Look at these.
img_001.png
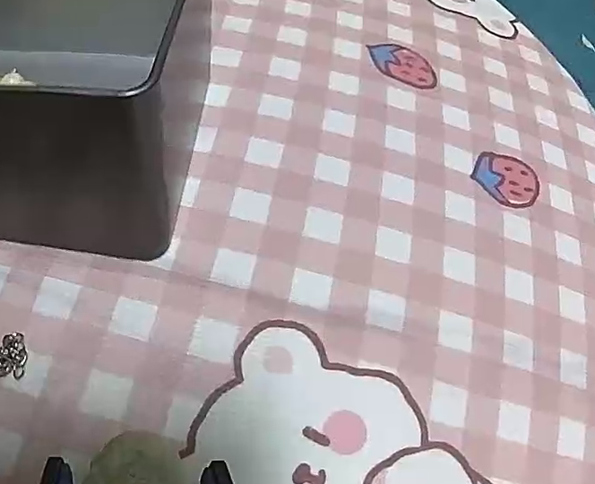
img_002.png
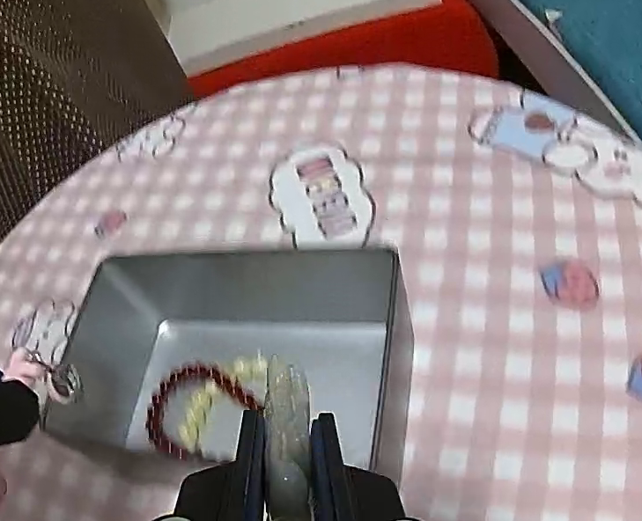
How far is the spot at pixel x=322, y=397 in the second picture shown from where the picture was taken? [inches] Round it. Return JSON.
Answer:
{"answer_in": 10}
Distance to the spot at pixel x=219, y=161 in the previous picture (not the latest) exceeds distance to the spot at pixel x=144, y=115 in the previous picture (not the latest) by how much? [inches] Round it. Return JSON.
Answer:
{"answer_in": 3}
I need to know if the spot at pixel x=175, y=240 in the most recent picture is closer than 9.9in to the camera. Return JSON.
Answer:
{"answer": false}
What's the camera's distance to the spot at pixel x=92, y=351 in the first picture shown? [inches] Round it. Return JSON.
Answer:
{"answer_in": 6}
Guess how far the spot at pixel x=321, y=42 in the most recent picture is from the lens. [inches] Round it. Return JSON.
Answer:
{"answer_in": 43}
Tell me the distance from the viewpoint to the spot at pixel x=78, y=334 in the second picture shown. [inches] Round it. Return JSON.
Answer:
{"answer_in": 9}
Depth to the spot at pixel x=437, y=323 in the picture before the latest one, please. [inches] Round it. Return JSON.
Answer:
{"answer_in": 7}
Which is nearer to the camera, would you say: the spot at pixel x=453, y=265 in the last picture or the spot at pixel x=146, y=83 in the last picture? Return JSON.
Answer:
{"answer": "spot at pixel x=453, y=265 in the last picture"}
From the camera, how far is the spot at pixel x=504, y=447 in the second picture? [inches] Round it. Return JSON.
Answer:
{"answer_in": 9}
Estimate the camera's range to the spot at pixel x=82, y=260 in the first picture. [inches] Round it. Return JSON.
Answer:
{"answer_in": 6}
